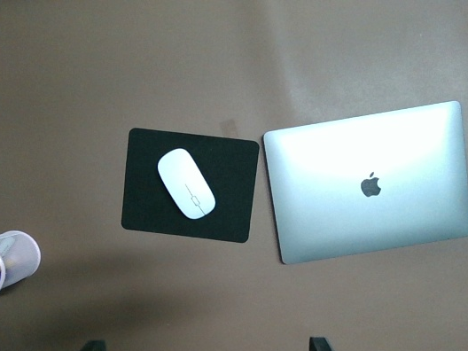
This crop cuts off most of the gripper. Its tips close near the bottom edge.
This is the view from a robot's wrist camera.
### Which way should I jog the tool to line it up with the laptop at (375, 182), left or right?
right

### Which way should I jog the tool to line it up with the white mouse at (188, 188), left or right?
left

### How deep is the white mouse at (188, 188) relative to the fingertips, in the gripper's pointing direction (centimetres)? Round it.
37

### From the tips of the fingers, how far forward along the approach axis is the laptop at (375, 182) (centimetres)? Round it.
37

